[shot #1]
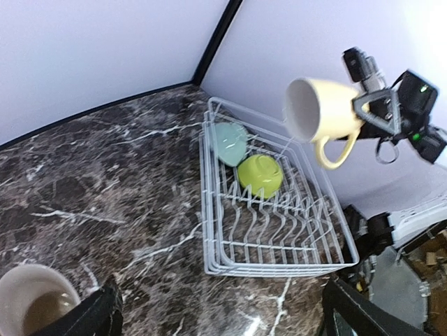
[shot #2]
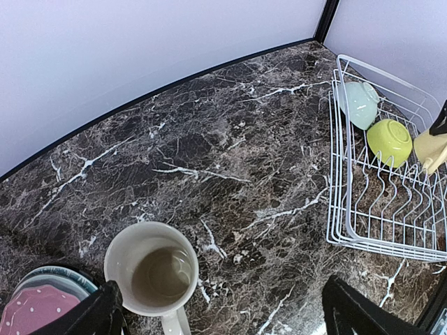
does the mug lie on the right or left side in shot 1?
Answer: Right
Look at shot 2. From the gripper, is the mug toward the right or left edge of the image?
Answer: Left
